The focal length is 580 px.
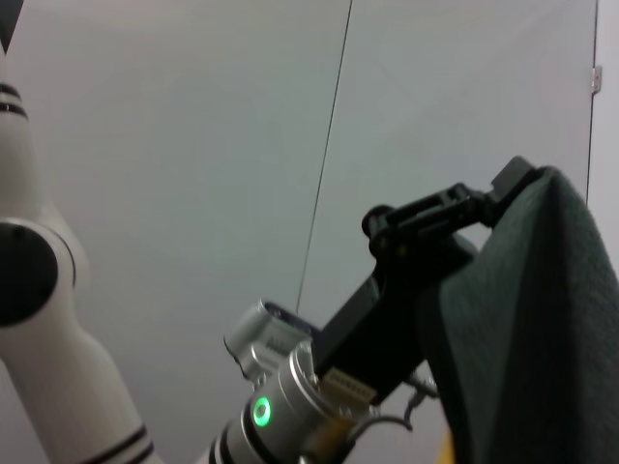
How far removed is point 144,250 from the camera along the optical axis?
68.8 cm

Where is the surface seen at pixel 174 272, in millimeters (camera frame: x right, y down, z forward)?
(-167, 46, 692)

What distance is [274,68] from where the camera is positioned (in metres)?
0.782

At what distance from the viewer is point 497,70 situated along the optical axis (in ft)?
2.892

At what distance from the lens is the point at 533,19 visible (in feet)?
3.017

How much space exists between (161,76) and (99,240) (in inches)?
8.67

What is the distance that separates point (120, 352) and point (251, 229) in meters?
0.207

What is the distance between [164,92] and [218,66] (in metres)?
0.078

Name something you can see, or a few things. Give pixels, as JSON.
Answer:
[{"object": "grey cloth", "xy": [528, 328]}]

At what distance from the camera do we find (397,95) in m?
0.826

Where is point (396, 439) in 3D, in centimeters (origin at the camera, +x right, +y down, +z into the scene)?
(9.8, 25.3, 72.2)

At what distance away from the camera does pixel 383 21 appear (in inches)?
33.25

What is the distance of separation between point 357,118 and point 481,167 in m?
0.193

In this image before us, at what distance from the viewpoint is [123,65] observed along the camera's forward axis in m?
0.729

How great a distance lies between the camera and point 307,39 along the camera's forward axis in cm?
80.5
